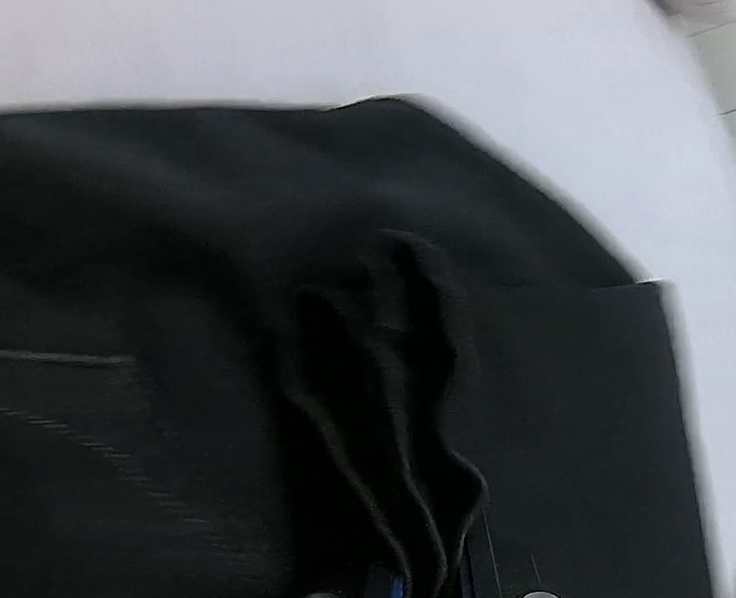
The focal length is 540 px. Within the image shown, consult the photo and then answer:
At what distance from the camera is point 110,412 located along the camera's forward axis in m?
0.109

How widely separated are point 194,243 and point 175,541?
7.0 centimetres

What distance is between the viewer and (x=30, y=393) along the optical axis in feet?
0.328

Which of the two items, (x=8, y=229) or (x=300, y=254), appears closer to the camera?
(x=8, y=229)

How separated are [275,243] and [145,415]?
56 mm

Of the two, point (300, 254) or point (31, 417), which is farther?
point (300, 254)

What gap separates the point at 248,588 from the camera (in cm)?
10.2

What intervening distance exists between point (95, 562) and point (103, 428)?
2.9 centimetres

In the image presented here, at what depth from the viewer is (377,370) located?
0.404ft

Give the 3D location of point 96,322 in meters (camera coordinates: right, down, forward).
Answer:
(-0.063, 0.004, 0.115)

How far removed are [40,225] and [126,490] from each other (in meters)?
0.062

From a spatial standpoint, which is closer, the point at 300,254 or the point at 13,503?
the point at 13,503

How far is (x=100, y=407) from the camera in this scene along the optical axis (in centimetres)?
10.8

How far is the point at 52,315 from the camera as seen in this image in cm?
11.0

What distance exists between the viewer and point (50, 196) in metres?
0.107

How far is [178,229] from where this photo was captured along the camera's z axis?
12.7 cm

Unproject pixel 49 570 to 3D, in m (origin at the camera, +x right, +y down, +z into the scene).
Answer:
(-0.069, 0.053, 0.087)

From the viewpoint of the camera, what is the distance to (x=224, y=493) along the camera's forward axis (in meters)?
0.113

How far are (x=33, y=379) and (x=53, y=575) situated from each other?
42 mm

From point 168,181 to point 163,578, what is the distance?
0.303ft

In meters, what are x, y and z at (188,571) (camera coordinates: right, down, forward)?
(-0.040, 0.056, 0.101)
